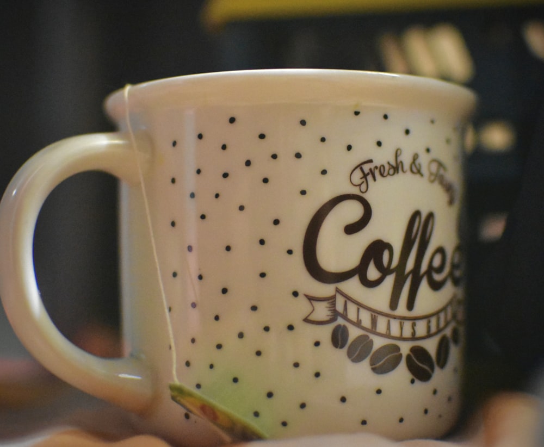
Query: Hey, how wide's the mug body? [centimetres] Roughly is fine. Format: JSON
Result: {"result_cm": 9}
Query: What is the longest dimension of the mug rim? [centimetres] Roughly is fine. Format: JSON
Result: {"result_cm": 9}
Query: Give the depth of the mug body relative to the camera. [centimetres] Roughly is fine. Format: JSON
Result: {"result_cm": 18}
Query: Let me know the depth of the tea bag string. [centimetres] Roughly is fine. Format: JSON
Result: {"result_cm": 20}
